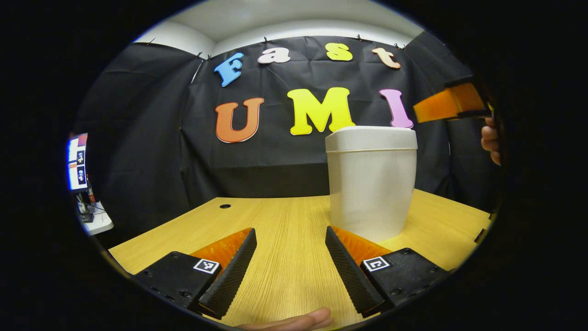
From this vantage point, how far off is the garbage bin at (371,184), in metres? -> That's 0.237 metres.
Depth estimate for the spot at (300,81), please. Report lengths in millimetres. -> The camera is 692 millimetres from the spot at (300,81).
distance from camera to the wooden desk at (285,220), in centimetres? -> Its depth is about 45.4 centimetres.
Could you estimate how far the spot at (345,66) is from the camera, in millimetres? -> 665 millimetres.
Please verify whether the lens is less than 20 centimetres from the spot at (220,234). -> No.
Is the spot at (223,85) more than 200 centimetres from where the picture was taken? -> No.
